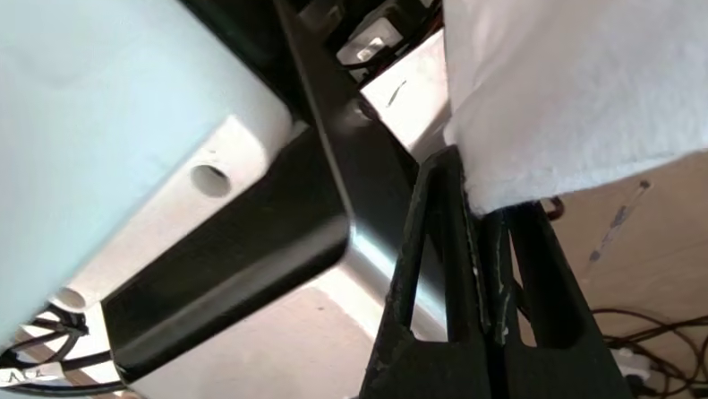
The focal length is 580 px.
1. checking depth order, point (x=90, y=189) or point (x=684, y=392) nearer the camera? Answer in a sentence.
Of point (x=90, y=189) and point (x=684, y=392), the shallower in depth is point (x=90, y=189).
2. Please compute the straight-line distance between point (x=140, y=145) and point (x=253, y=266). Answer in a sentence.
From point (x=140, y=145) to point (x=253, y=266) it is 2.7 inches.
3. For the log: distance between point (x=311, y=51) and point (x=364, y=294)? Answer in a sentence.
The segment joining point (x=311, y=51) and point (x=364, y=294) has a length of 3.4 inches.
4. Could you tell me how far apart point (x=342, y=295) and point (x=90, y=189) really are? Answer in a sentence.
Between point (x=342, y=295) and point (x=90, y=189), the distance is 3.3 inches.
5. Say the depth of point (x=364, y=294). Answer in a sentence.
The range from the camera to point (x=364, y=294) is 7.2 inches.
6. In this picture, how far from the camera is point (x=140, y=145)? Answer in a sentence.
Point (x=140, y=145) lies at roughly 5.5 inches from the camera.
